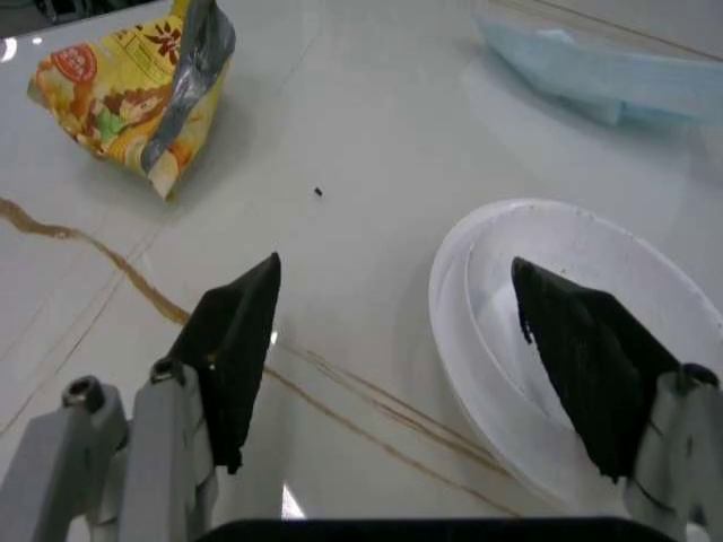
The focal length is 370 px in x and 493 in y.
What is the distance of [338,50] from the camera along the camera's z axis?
0.863 feet

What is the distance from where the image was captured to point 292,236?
15.8cm

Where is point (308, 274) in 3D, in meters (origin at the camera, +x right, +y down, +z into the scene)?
(-0.021, 0.001, 0.146)

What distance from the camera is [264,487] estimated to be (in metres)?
0.102

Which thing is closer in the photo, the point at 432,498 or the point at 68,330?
the point at 432,498

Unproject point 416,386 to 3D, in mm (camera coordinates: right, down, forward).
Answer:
(19, 29, 121)

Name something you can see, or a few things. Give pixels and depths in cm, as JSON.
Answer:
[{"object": "white round lid", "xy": [497, 271], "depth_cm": 13.9}]

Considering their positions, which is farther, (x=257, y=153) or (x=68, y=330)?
(x=257, y=153)

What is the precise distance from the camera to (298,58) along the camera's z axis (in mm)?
254

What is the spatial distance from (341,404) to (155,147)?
0.116 m

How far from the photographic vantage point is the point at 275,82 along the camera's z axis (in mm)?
234

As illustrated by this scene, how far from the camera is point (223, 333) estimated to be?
0.087 meters

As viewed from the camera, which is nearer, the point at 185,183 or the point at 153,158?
the point at 153,158

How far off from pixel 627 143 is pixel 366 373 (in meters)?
0.189

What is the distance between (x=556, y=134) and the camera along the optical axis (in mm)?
209

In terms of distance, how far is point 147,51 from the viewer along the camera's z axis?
0.612ft

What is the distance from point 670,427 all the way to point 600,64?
18.1cm

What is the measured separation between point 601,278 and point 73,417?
6.48 inches
